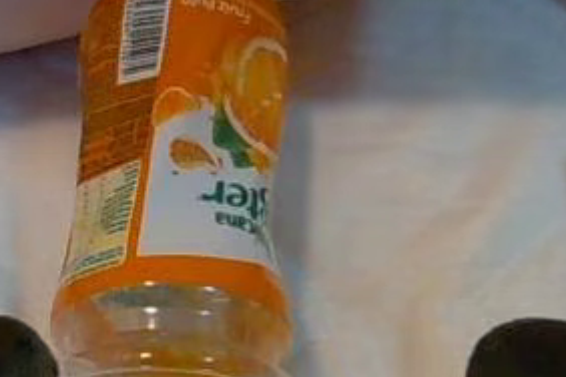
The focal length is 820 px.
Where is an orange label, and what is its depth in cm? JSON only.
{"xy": [185, 61], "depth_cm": 18.8}
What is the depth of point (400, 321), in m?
0.199
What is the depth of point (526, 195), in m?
0.221
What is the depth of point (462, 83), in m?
0.247
